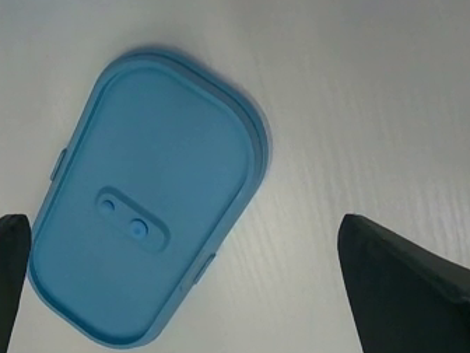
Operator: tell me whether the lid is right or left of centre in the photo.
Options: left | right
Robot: left
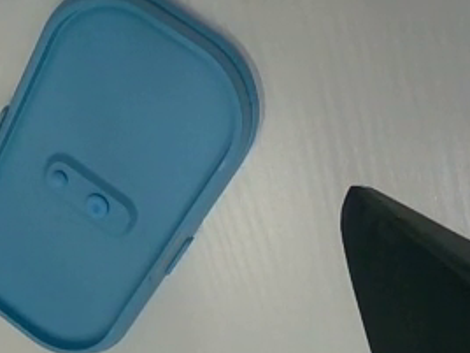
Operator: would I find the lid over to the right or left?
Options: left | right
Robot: left
